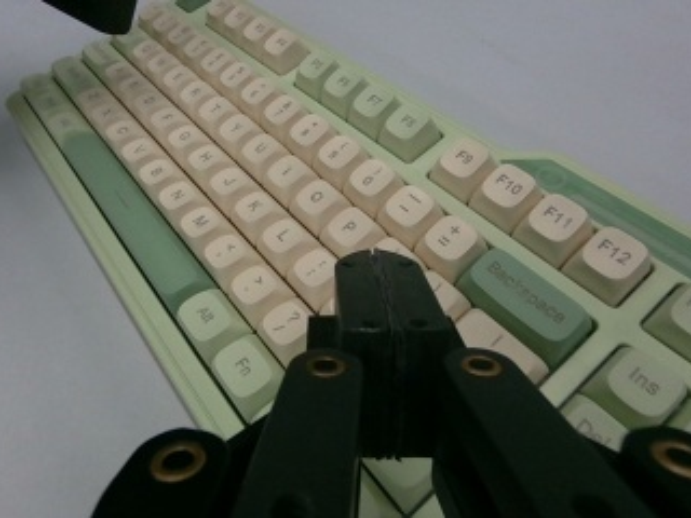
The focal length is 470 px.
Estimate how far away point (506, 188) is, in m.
0.153
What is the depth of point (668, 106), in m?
0.216
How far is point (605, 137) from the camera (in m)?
0.210
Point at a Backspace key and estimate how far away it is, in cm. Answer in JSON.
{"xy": [527, 301], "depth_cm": 13.3}
